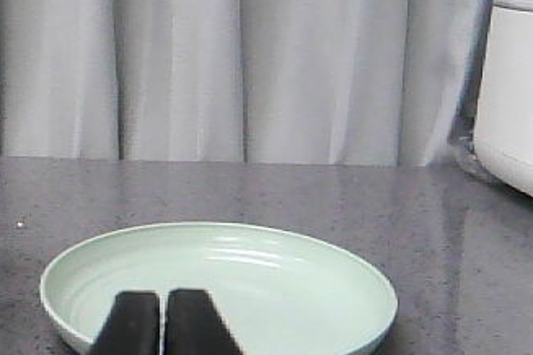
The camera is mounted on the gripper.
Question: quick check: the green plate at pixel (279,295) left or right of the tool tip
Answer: right

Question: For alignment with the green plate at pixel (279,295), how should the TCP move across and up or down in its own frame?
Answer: right by 7.1cm, down by 18.9cm

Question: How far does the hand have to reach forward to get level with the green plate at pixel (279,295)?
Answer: 32.1cm

